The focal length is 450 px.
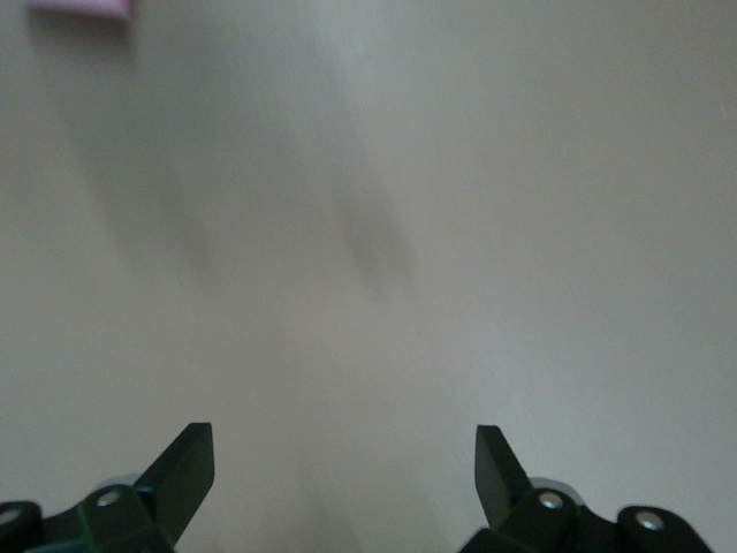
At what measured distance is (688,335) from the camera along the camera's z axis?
0.26 m

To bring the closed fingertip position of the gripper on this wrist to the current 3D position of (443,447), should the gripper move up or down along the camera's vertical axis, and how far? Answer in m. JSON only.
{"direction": "down", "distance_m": 0.039}

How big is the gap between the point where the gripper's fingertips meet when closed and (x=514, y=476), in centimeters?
6.8

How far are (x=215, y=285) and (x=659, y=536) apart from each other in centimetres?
23.7

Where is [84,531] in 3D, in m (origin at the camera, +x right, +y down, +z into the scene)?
(-0.061, 0.053, 0.094)

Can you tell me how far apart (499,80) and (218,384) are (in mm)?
243

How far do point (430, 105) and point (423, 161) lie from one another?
0.104ft

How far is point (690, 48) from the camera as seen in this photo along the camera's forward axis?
0.809ft

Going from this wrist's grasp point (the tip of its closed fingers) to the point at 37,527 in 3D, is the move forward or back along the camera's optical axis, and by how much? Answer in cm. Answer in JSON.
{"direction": "back", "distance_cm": 6.6}

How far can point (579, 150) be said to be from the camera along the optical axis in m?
0.25

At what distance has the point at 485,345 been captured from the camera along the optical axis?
0.27 metres

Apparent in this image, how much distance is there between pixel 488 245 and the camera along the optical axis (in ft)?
0.85

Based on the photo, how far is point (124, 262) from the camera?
26.5 cm

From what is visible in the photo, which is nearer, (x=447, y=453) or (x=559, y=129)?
(x=559, y=129)

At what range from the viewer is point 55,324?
270 millimetres

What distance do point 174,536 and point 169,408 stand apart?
6.72 inches

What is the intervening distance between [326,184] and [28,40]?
7.42 inches

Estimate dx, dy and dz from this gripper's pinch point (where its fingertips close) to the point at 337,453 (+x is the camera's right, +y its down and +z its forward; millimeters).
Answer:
(-11, 44, 110)

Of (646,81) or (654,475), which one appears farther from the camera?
(654,475)

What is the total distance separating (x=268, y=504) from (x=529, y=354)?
0.610 feet

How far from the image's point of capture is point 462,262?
0.26 meters

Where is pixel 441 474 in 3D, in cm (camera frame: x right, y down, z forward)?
(4.3, 11.9, 27.4)

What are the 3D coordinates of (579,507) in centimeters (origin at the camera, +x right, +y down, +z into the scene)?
(4.8, 5.3, 10.3)

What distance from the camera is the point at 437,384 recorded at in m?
0.27
